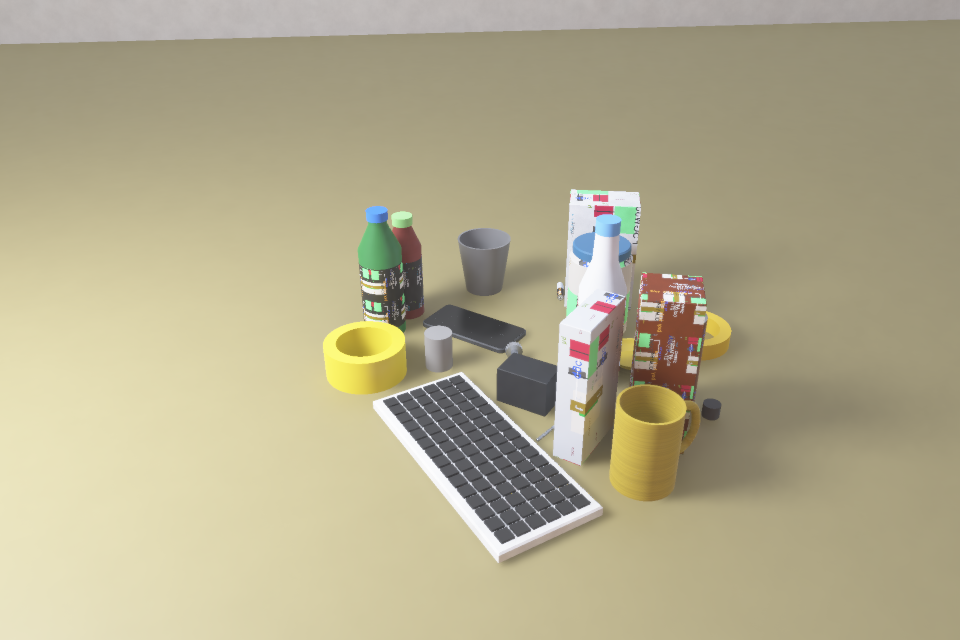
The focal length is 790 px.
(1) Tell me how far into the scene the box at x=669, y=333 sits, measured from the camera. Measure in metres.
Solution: approximately 0.854 m
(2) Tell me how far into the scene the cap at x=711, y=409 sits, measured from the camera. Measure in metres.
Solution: approximately 0.978 m
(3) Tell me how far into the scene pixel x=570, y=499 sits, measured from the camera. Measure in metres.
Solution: approximately 0.841 m
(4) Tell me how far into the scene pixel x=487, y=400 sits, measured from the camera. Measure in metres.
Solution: approximately 1.002 m
